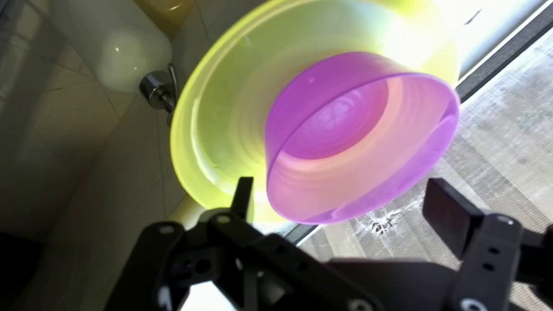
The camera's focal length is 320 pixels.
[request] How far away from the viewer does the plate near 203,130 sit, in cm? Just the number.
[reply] 19.2
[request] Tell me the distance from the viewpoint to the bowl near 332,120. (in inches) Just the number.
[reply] 8.4
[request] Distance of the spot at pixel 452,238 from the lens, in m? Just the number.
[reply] 0.134
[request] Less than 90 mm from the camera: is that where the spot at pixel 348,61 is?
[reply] No
